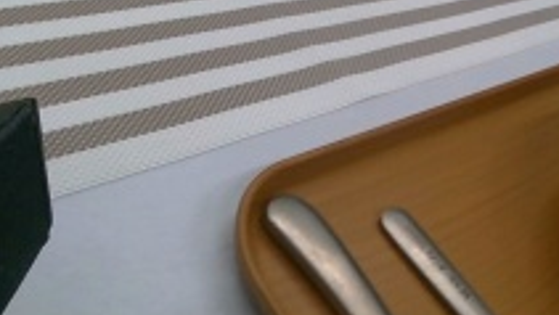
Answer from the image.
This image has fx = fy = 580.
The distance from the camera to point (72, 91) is 202 mm.
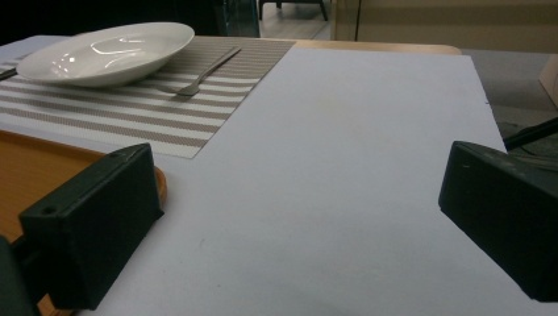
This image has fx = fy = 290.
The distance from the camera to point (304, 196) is 189 mm.
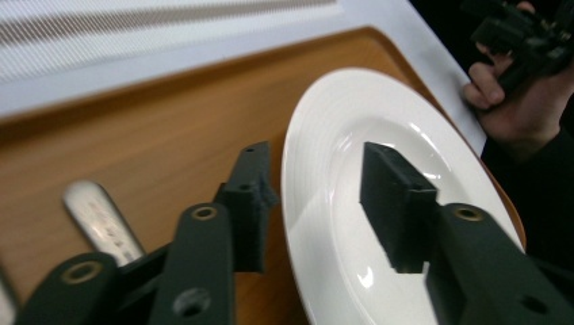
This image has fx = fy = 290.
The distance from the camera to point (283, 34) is 229 mm.
